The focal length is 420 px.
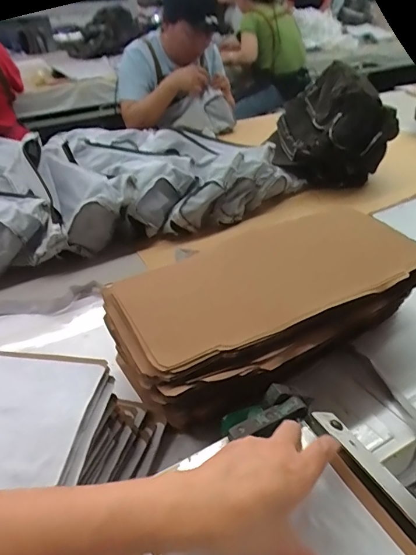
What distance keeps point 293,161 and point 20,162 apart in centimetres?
64.3

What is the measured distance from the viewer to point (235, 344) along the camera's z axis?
0.463 metres

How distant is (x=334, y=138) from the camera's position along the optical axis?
102.3 cm

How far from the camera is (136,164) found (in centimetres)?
94.5

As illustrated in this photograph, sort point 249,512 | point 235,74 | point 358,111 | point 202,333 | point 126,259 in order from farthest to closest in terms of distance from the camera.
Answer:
point 235,74, point 358,111, point 126,259, point 202,333, point 249,512

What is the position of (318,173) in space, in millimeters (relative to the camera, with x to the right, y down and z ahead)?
(282, -264, 1069)

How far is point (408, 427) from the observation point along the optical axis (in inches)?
20.84

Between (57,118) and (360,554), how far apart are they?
215.7 cm

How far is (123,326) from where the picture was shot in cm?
50.9

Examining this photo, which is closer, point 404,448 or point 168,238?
point 404,448

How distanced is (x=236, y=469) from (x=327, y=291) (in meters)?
0.292

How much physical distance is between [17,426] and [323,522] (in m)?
0.304

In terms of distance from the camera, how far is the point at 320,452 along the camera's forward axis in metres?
0.316

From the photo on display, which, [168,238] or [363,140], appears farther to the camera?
[363,140]

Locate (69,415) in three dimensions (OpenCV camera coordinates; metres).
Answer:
(-0.144, 0.144, 0.437)

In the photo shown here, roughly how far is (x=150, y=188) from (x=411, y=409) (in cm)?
61.9

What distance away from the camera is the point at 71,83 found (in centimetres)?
225.5

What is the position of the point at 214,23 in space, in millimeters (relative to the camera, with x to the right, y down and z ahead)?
(20, -825, 1370)

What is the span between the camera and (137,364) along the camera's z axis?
460 mm

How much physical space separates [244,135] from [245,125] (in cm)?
3.6

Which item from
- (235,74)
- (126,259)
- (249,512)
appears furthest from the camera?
(235,74)

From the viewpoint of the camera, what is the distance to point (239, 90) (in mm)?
2575

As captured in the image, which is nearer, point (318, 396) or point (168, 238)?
point (318, 396)
